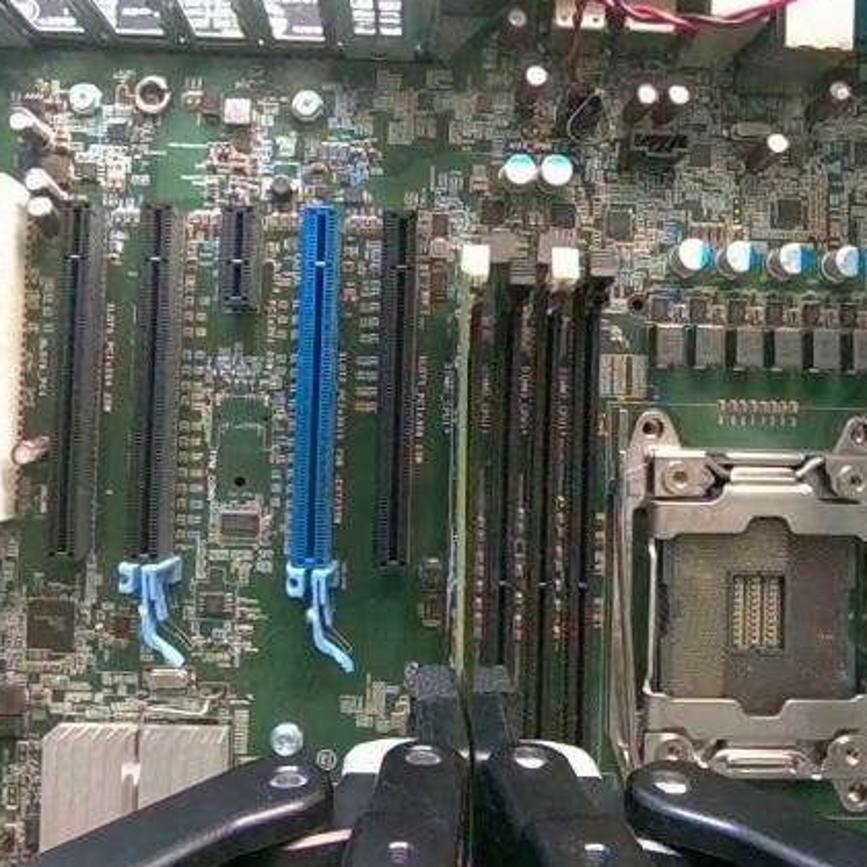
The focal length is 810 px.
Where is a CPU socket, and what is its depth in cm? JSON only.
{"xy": [760, 598], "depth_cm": 21.2}
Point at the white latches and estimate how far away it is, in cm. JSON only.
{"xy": [476, 262], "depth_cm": 19.7}
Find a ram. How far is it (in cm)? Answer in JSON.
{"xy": [464, 484], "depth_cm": 21.1}
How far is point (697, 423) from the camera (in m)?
0.215
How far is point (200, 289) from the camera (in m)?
0.213
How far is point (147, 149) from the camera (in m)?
0.214
